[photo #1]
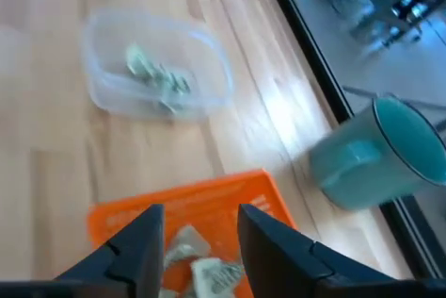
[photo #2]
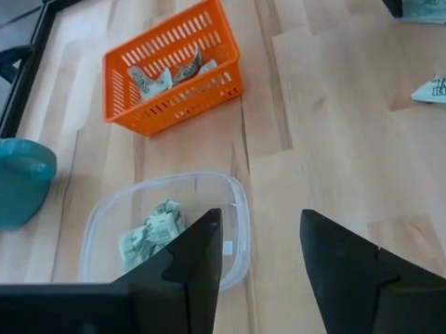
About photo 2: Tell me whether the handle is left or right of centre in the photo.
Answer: left
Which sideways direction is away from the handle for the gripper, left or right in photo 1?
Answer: left
